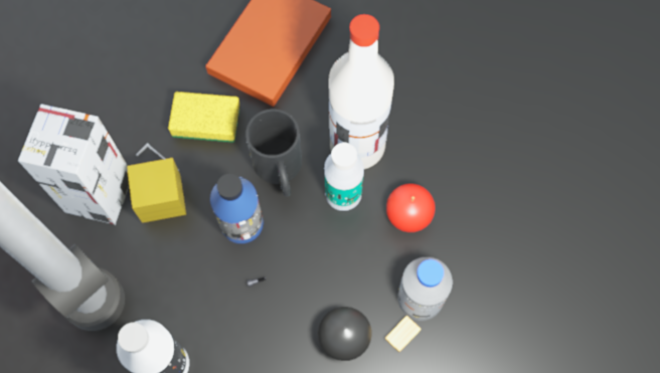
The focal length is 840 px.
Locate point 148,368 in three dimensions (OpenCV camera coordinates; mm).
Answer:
(-200, 201, 926)

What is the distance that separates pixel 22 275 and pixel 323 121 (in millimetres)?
451

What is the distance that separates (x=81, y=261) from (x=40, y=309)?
0.165m

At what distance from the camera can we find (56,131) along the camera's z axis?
974 millimetres

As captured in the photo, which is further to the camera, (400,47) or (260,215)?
(400,47)

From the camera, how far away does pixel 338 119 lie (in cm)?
103.0

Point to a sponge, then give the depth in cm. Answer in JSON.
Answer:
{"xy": [204, 117], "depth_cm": 115.1}

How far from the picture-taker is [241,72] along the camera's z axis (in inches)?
46.50

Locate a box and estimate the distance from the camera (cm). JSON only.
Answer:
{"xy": [76, 164], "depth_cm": 95.9}

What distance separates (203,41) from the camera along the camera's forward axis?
1225mm

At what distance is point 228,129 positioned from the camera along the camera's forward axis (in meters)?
1.144

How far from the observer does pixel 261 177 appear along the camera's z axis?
44.99 inches

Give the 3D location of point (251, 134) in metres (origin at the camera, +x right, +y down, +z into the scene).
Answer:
(-0.103, -0.068, 1.096)

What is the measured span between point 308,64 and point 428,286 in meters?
0.404

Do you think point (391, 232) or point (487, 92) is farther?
point (487, 92)

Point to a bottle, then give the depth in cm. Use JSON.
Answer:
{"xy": [343, 177], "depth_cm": 103.4}

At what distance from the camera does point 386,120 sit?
105.5 centimetres

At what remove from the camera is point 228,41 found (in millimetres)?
1199

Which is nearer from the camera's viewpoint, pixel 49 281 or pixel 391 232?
pixel 49 281

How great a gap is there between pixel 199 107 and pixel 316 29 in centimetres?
20.3
